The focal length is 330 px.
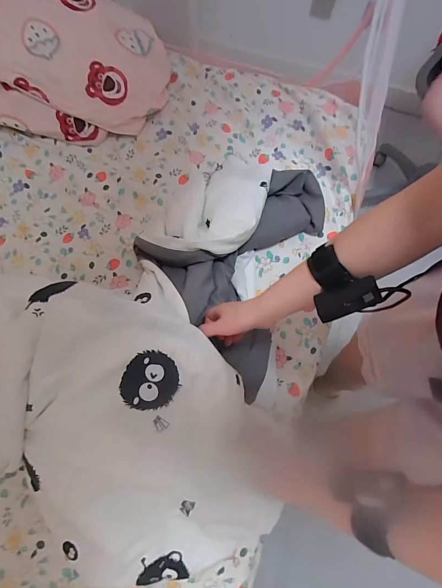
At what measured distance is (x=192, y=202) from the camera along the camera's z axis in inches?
28.60

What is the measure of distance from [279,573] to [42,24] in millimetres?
1820

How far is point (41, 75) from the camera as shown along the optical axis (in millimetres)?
784

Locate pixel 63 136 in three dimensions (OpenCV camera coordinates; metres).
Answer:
(-0.408, -0.406, 0.837)

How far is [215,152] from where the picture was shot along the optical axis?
2.834 feet

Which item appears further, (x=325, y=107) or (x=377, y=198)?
(x=377, y=198)

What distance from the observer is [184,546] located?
49.8 cm

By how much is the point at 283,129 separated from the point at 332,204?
248 mm

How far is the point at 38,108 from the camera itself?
81.1 centimetres

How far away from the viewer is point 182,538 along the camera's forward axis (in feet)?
1.627

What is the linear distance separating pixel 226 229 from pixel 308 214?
0.777 ft

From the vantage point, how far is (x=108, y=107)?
0.834m

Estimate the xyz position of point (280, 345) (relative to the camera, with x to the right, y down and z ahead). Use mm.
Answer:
(128, 114, 716)

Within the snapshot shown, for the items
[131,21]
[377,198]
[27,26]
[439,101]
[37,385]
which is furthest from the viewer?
[377,198]

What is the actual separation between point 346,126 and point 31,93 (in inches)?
31.60

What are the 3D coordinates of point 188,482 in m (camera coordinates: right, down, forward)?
(-0.049, 0.287, 0.478)

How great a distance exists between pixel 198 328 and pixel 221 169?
43.2 cm

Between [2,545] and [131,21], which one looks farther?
[131,21]

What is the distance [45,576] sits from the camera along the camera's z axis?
0.562 metres

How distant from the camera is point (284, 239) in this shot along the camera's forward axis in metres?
0.780

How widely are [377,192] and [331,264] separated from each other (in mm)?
1255

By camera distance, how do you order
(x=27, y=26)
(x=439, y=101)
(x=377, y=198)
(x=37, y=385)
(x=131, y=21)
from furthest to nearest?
(x=377, y=198) > (x=439, y=101) > (x=131, y=21) > (x=27, y=26) > (x=37, y=385)

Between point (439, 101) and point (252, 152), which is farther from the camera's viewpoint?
point (439, 101)
